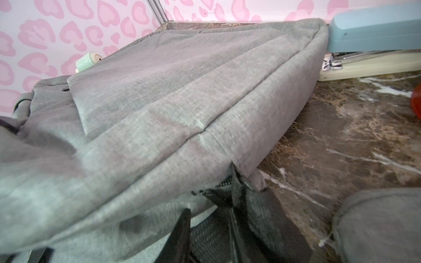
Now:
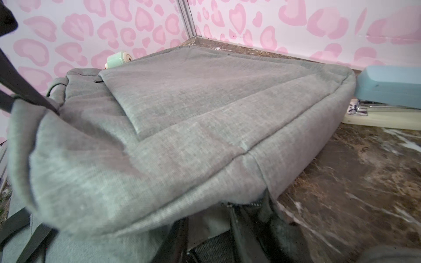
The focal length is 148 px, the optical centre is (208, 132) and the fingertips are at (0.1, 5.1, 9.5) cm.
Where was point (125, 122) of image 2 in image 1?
[78, 126]
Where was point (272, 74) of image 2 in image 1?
[238, 44]
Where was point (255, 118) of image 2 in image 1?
[212, 94]
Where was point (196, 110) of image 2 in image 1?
[152, 98]
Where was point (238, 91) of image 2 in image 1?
[199, 70]
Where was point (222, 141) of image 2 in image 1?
[175, 124]
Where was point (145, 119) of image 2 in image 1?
[94, 119]
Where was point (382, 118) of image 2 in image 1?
[357, 68]
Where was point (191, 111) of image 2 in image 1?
[147, 100]
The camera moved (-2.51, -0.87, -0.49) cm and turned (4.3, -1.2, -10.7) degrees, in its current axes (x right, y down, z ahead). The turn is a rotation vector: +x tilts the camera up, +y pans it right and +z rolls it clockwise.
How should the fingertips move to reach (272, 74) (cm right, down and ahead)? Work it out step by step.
Match in image 1: (238, 44)
Lens distortion: small, but non-square pixels can throw off triangulation
Estimated depth ≈ 17.8 cm
Right of the camera ≈ 7.6 cm
Down from the camera ≈ -6.4 cm
Offset = (right, down, depth) - fingertips = (7.6, -6.4, 17.8) - (0.1, 5.1, 9.5) = (7.5, -11.5, 8.3) cm
Between the fingers? no
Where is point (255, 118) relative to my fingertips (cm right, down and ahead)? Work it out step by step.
Match in image 1: (212, 94)
Lens distortion: small
Without the rotation = (212, 94) rotated by (-4.3, 1.2, 10.7) degrees = (221, 107)
Parallax in x = 221 - 255 = -34 px
Pixels from centre = 221 - 208 = 13 px
Depth = (focal length * move right - pixels from centre * move ahead) / parallax = (148 * (-2.51) - 13 * (-0.49)) / (-34) = (-371.48 - (-6.37)) / (-34) = -365.11 / (-34) = 10.7 cm
Right of the camera = (x - centre x) * depth / focal length = (255 - 208) * 10.7 / 148 = 3.4 cm
Down from the camera = (y - centre y) * depth / focal length = (118 - 132) * 10.7 / 148 = -1.0 cm
Offset = (right, down, depth) - fingertips = (3.4, -1.0, 10.7) - (0.1, 5.1, 9.5) = (3.3, -6.1, 1.2) cm
Between the fingers? no
